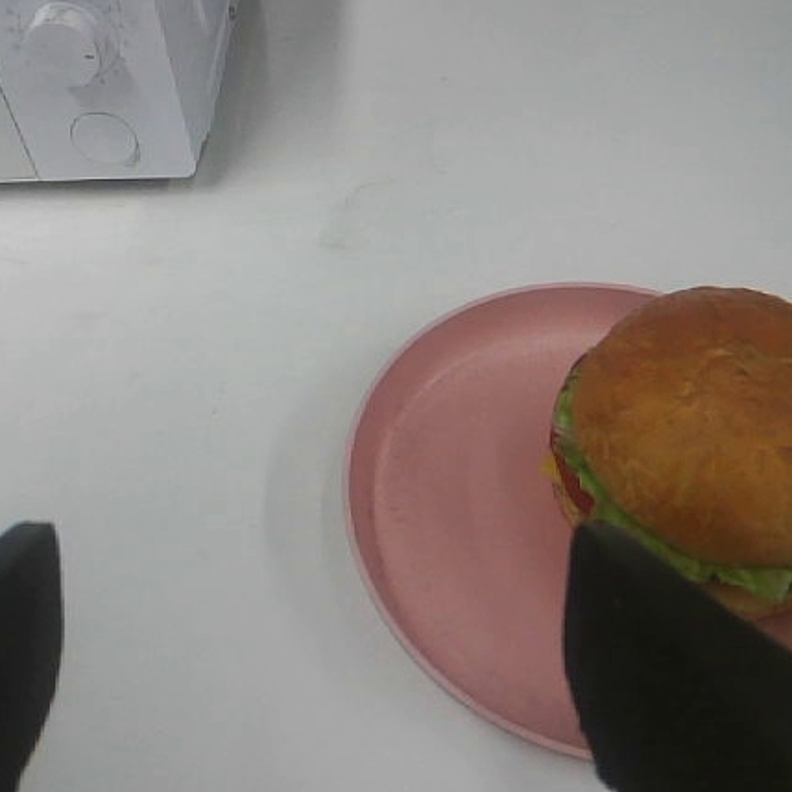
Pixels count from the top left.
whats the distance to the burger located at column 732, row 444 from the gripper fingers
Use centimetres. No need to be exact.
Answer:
~22 cm
